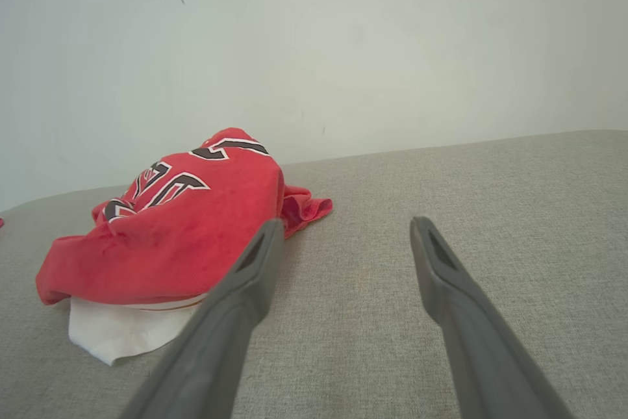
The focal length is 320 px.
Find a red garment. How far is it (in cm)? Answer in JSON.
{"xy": [160, 249], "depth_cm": 18.6}
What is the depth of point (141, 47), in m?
0.543
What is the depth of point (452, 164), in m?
0.373
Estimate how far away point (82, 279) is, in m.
0.200
